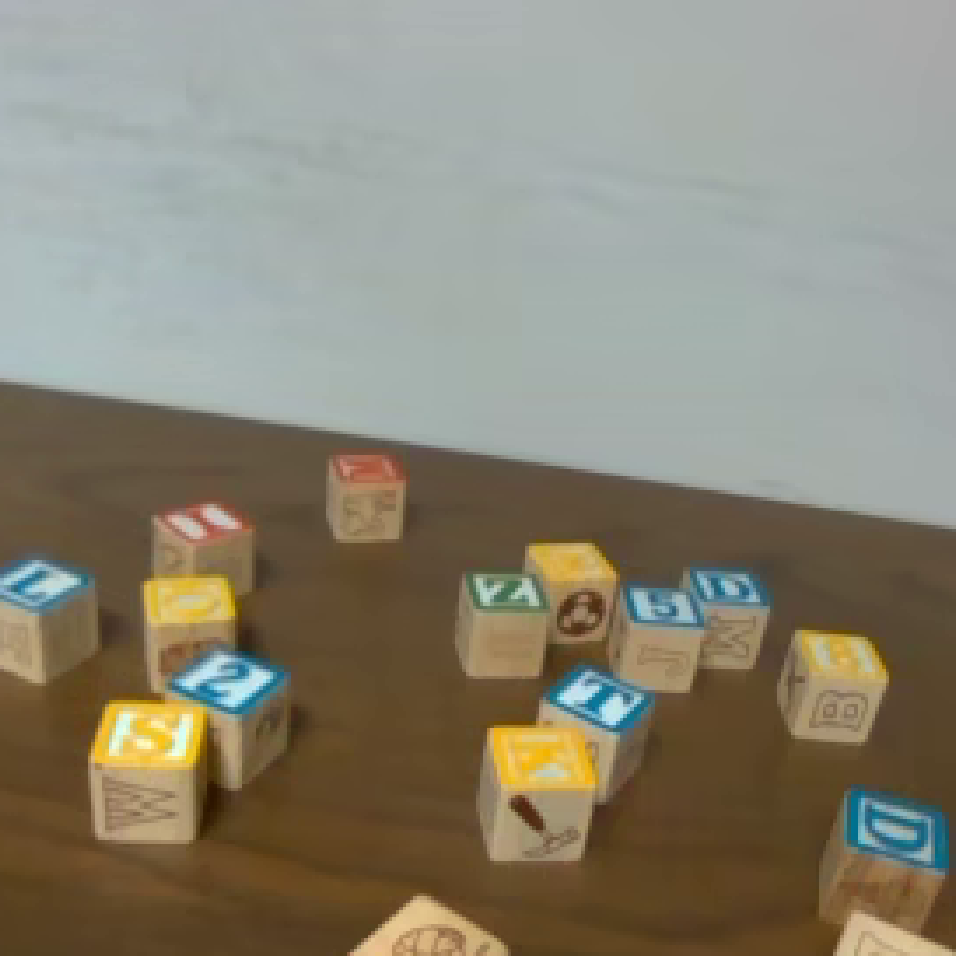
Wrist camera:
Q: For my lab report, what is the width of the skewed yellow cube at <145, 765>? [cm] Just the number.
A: 3.1
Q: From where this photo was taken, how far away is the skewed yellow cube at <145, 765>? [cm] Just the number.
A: 32.2
